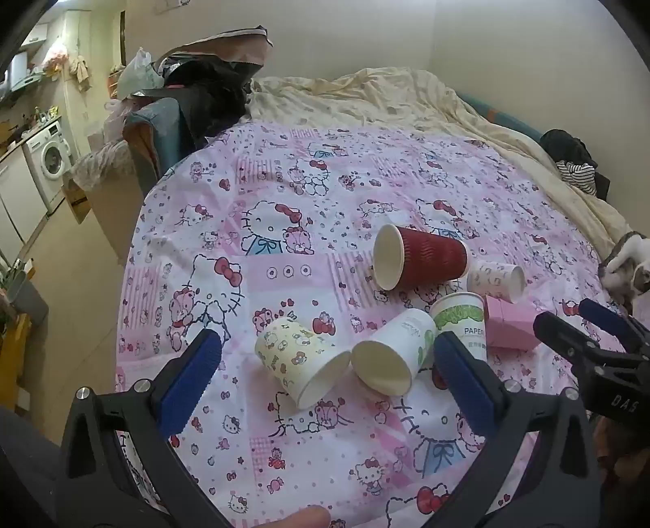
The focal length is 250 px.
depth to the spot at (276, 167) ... 51.4 centimetres
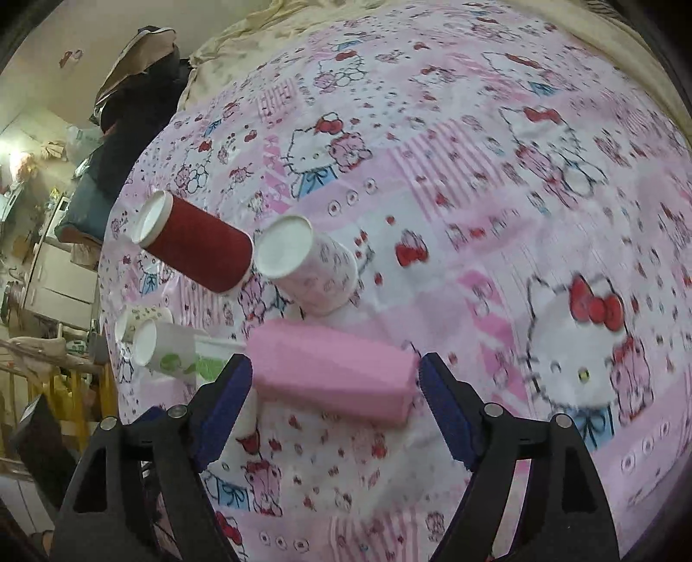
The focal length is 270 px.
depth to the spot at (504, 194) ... 17.7 centimetres
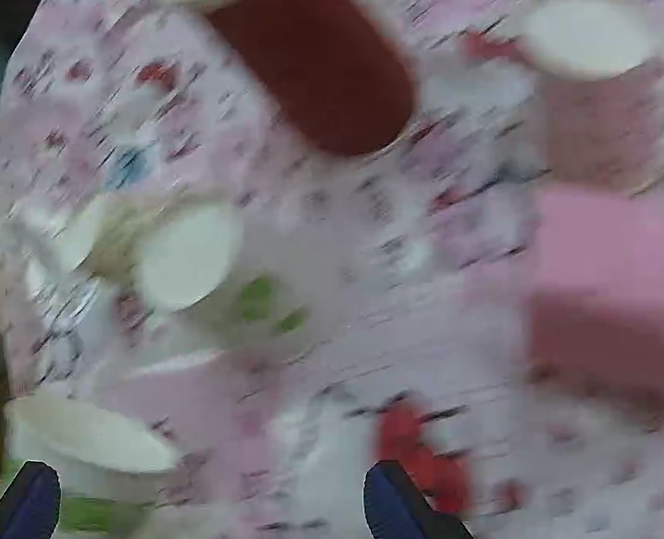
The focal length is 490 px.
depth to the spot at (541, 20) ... 15.1 centimetres
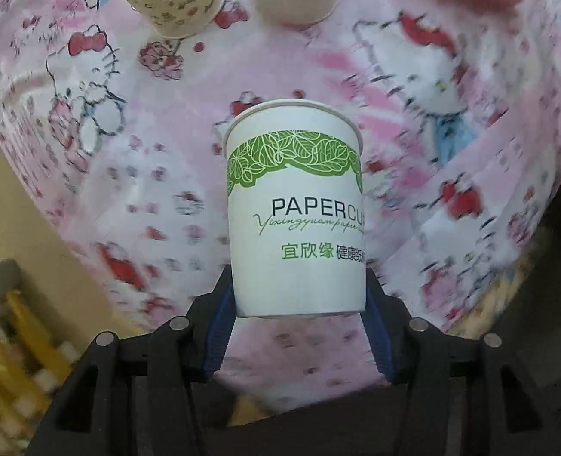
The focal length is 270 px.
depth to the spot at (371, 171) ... 16.4 centimetres
